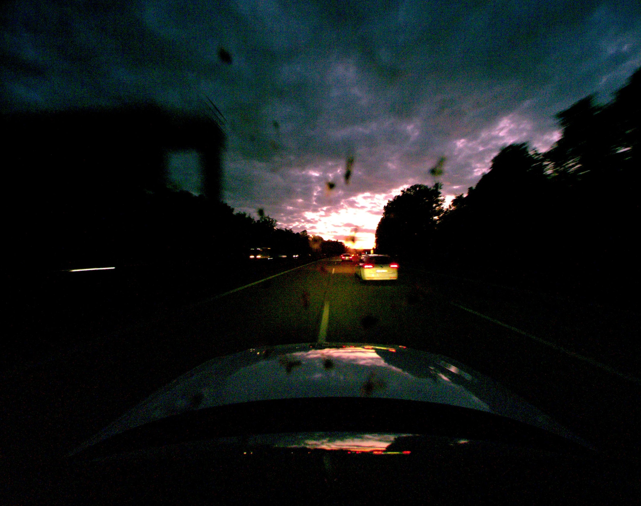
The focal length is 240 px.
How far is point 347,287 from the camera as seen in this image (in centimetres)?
1048

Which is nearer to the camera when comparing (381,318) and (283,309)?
(381,318)

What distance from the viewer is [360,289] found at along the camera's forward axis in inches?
387

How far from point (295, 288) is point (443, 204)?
80758 millimetres

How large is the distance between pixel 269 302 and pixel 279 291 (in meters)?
2.30

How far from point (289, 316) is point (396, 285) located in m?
6.47

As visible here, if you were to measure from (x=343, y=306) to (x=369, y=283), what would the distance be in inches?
164

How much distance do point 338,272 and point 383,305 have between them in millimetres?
12519

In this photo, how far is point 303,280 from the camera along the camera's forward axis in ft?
44.7

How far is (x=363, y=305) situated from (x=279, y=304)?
2.49 meters

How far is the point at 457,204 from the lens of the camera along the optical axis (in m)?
72.3

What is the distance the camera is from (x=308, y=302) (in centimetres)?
743

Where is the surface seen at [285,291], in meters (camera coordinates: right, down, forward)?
(-1.60, 1.59, 9.71)

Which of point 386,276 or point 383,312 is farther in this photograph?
point 386,276

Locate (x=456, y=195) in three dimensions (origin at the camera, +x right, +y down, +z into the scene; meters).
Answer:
(40.22, -16.95, 73.27)

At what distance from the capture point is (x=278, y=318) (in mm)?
5722

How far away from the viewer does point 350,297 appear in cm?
813

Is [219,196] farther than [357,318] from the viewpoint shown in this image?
Yes

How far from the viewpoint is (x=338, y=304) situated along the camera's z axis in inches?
275

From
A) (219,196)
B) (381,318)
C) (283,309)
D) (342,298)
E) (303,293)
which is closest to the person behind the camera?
(381,318)

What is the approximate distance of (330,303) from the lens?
712cm

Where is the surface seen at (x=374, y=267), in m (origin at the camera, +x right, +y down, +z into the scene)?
(2.09, 0.67, 10.12)

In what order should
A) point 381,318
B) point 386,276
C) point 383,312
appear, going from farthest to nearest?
point 386,276 > point 383,312 > point 381,318
